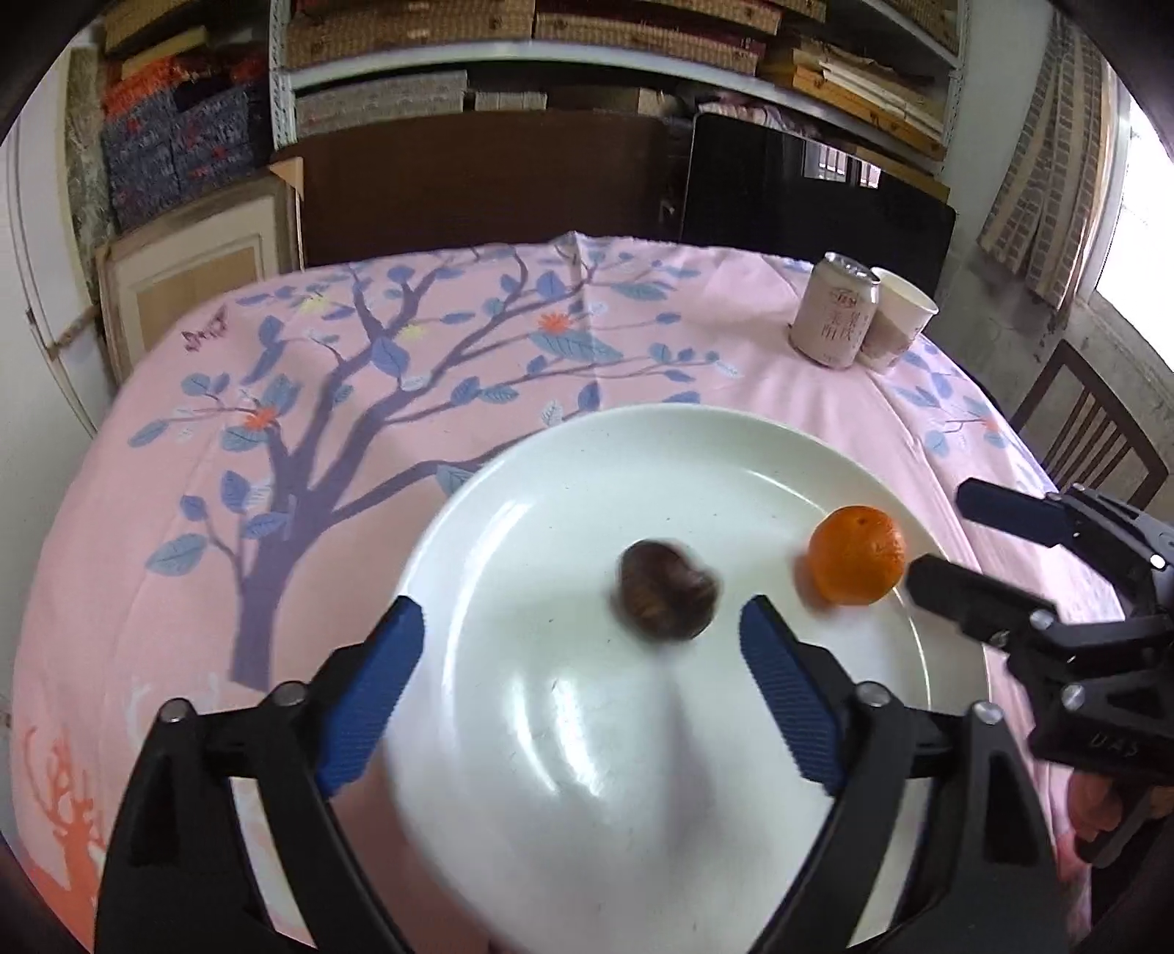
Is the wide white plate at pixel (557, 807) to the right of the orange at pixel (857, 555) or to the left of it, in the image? left
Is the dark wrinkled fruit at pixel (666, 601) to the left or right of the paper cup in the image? left
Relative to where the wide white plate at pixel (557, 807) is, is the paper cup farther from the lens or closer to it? farther
